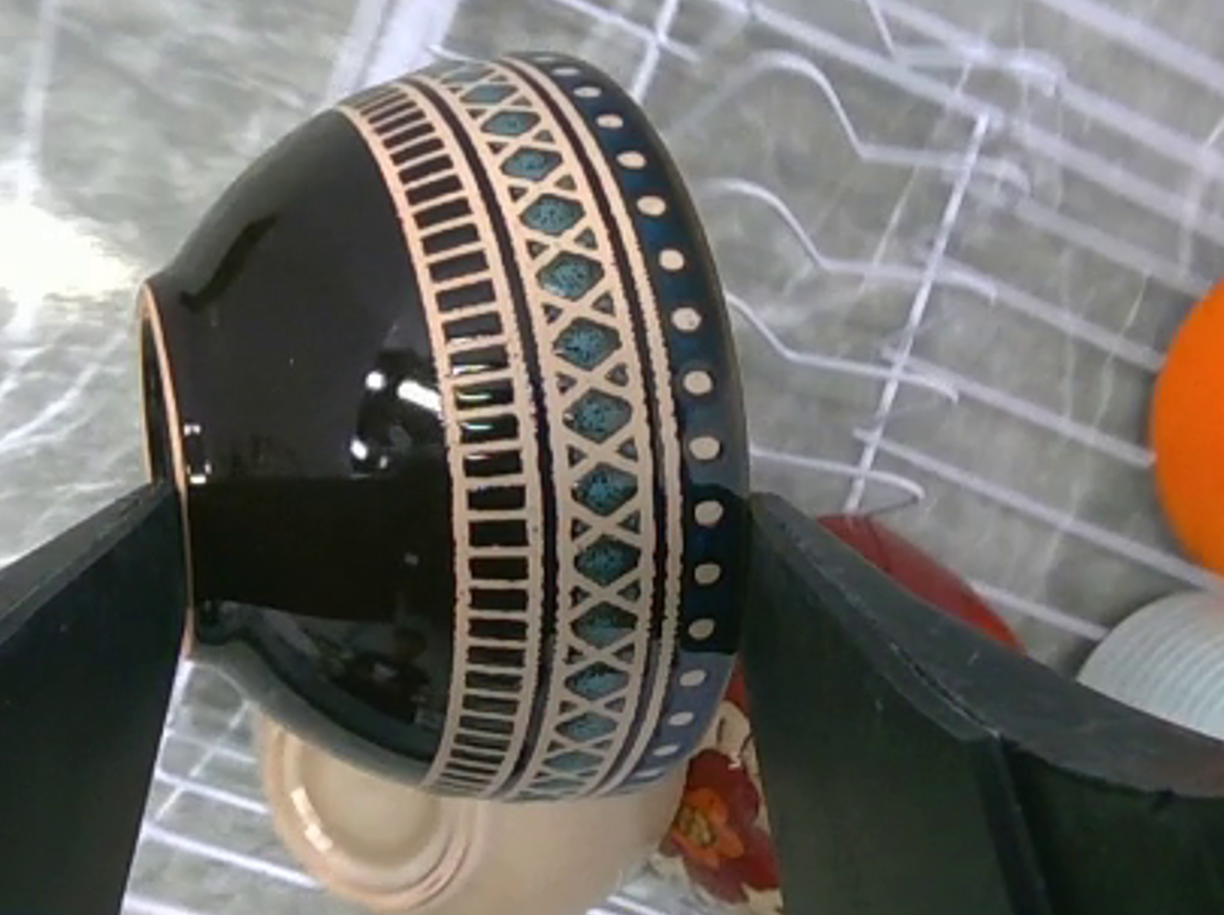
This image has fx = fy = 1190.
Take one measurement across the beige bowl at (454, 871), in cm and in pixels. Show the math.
Physical size ≈ 8.6 cm
Opposite edges: (272, 819), (638, 866)
Size in pixels = √((638 - 272)² + (866 - 819)²) = 369 px
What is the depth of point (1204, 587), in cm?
41.4
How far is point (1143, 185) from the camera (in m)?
0.41
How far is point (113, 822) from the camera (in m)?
0.12
